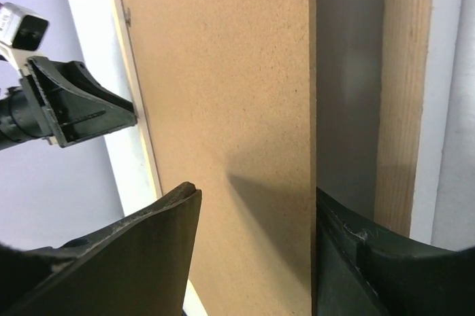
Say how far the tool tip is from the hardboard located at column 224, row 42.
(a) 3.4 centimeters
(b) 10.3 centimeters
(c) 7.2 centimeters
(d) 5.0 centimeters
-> (c) 7.2 centimeters
